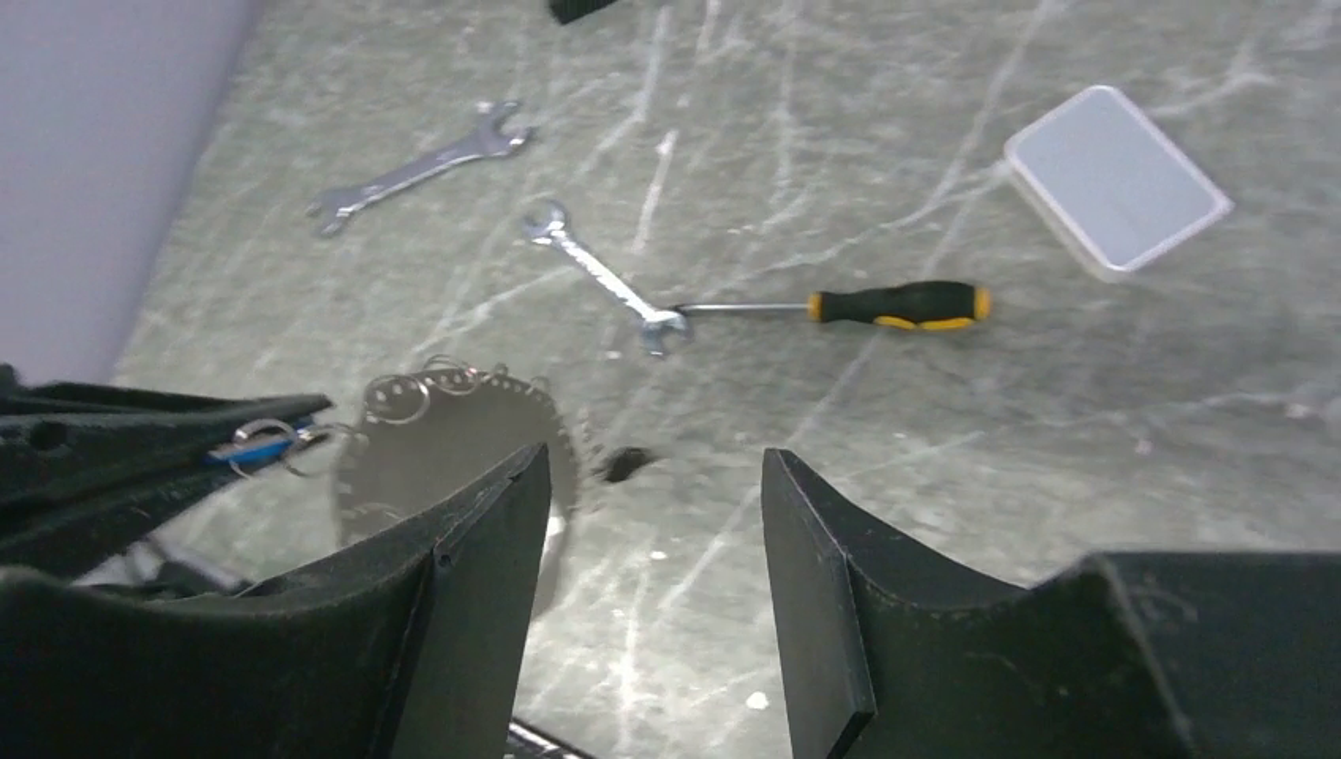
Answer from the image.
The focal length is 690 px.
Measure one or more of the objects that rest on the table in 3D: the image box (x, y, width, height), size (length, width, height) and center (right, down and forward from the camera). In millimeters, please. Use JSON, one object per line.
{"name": "yellow black screwdriver", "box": [674, 280, 318, 50], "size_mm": [181, 27, 27], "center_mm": [102, -45, 433]}

